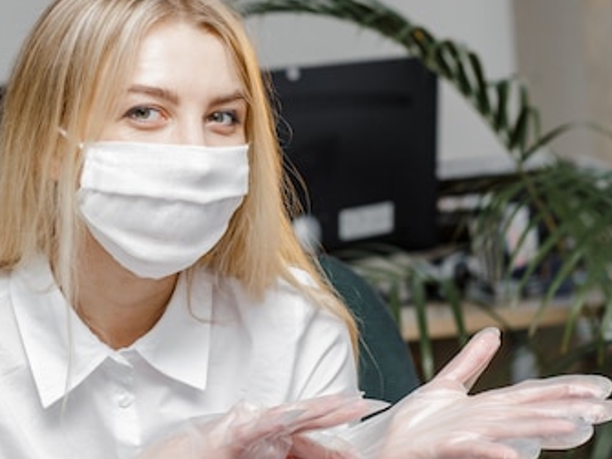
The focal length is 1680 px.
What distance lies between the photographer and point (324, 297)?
1.57 meters

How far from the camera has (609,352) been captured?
2.62 meters

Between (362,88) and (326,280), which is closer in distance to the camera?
(326,280)

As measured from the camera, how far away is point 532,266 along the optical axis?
2166mm

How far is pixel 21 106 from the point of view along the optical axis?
1.47 metres

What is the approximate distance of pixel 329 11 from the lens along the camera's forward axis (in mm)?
2615

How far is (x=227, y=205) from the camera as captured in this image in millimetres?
1464

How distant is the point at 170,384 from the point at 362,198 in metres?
1.35

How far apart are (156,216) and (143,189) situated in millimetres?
35

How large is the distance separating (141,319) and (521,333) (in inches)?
56.6

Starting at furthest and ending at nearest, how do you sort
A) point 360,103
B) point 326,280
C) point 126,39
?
point 360,103
point 326,280
point 126,39

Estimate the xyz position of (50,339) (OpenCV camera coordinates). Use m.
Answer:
(-0.23, 0.10, 1.49)

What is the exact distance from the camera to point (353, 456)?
1216 millimetres

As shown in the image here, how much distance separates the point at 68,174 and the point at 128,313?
171mm

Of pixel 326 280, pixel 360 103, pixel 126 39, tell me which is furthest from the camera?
pixel 360 103

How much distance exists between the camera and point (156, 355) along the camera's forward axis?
1509 mm

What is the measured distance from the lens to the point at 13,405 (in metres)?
1.47

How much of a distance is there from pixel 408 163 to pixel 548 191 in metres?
0.54

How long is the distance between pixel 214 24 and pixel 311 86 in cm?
131

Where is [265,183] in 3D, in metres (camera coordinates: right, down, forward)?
(-0.04, -0.04, 1.51)

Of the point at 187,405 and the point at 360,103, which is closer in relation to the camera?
the point at 187,405

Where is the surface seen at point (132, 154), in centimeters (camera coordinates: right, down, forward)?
(-15, -6, 142)
